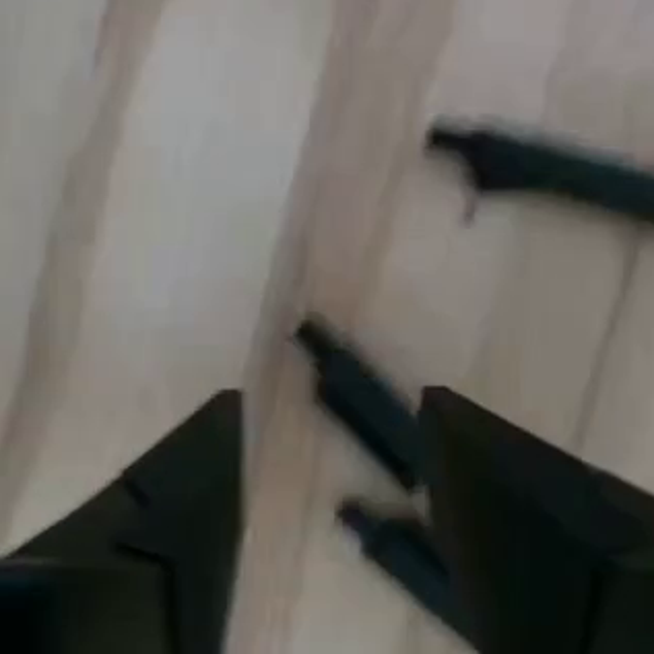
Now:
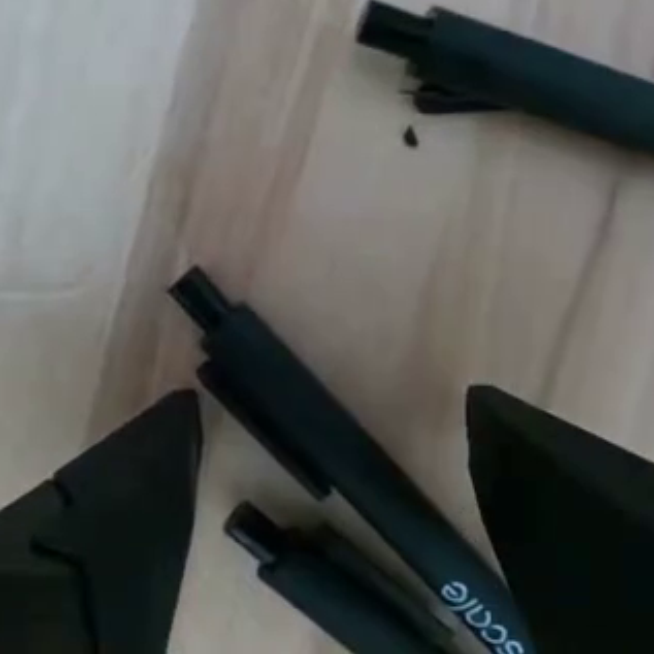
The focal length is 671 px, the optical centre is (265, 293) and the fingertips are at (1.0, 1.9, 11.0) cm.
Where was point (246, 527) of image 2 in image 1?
[347, 519]
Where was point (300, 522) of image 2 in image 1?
[397, 515]
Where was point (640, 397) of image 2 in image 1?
out of view
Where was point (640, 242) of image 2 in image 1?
out of view
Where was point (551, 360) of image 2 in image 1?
[589, 388]
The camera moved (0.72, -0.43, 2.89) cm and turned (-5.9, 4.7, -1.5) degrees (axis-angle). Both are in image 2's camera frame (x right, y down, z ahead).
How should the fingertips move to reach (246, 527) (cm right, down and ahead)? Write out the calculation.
In image 1: (347, 519)
Lens distortion: small
Without the rotation = (347, 519) rotated by (5.9, -4.7, 1.5) degrees = (285, 445)
Shift in y = 445 − 527 = -82 px
Pixels from centre = 445 − 293 = 152 px
Depth = (focal length × move down − pixels from centre × move ahead) ÷ shift = (671 × (-0.43) − 152 × 2.89) ÷ (-82) = (-288.53 − 439.28) ÷ (-82) = -727.81 ÷ (-82) = 8.9 cm
Right of the camera = (x − centre x) × depth ÷ focal length = (246 − 265) × 8.9 ÷ 671 = -0.3 cm
Down from the camera = (y − centre y) × depth ÷ focal length = (527 − 293) × 8.9 ÷ 671 = 3.1 cm
Offset = (right, down, depth) − fingertips = (-0.3, 3.1, 8.9) − (1.0, 1.9, 11.0) = (-1.3, 1.2, -2.1) cm
If I closed now, would that point be between the fingertips? yes
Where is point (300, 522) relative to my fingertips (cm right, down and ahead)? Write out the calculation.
In image 1: (397, 515)
Lens distortion: small
Without the rotation = (397, 515) rotated by (5.9, -4.7, 1.5) degrees = (333, 441)
Shift in y = 441 − 522 = -81 px
Pixels from centre = 441 − 293 = 148 px
Depth = (focal length × move down − pixels from centre × move ahead) ÷ shift = (671 × (-0.43) − 148 × 2.89) ÷ (-81) = (-288.53 − 427.72) ÷ (-81) = -716.25 ÷ (-81) = 8.8 cm
Right of the camera = (x − centre x) × depth ÷ focal length = (300 − 265) × 8.8 ÷ 671 = 0.5 cm
Down from the camera = (y − centre y) × depth ÷ focal length = (522 − 293) × 8.8 ÷ 671 = 3.0 cm
Offset = (right, down, depth) − fingertips = (0.5, 3.0, 8.8) − (1.0, 1.9, 11.0) = (-0.5, 1.1, -2.2) cm
If I closed now, would that point be between the fingertips? yes
